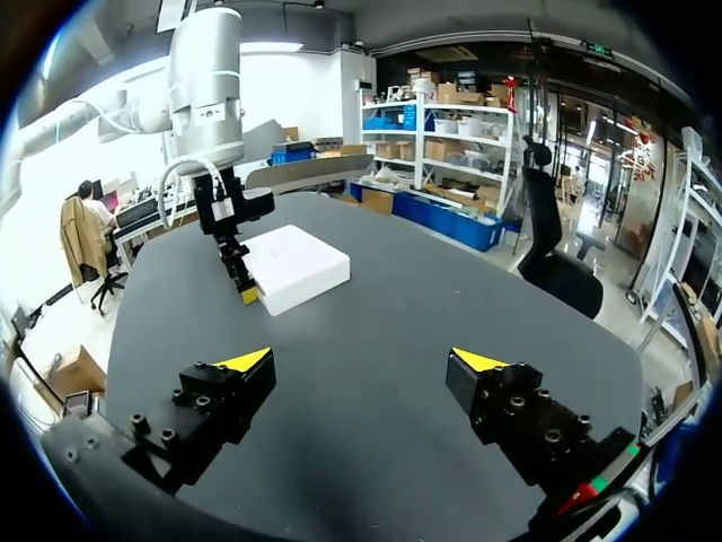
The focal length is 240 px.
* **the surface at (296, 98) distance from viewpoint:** 2.76 m
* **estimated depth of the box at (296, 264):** 0.35 m
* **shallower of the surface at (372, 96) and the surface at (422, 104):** the surface at (422, 104)
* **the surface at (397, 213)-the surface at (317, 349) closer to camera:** the surface at (317, 349)
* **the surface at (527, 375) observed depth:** 0.07 m
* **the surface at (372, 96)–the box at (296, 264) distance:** 3.84 m
